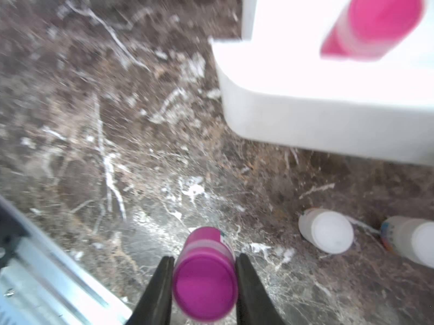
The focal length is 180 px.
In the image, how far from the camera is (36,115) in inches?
9.70

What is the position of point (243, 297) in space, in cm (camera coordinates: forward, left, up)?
(7.3, -1.0, -5.0)

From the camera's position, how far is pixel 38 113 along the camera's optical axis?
246 millimetres

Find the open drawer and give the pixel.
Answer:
[308, 112]

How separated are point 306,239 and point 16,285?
35.9cm

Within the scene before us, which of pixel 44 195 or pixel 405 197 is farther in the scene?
pixel 44 195

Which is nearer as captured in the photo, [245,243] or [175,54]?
[245,243]

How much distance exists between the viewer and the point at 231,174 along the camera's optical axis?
0.212m

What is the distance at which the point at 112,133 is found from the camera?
232 millimetres

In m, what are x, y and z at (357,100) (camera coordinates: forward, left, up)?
(0.067, -0.047, 0.020)

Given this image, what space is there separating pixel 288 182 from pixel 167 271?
0.164 meters

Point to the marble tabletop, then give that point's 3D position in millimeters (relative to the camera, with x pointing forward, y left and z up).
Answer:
(83, 126), at (237, 187, 47)

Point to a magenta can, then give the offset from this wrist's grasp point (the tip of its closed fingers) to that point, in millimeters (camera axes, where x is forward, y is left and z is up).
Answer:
[204, 283], offset (-7, -3, -3)

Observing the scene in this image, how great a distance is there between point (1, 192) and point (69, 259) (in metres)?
0.146

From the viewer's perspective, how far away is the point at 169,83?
0.767 feet

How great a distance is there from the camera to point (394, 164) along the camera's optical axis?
20.1cm

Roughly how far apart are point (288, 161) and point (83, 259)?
0.891 ft

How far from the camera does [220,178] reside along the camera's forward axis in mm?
213

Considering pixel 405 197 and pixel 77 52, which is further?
pixel 77 52

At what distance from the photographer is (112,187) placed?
8.74 inches
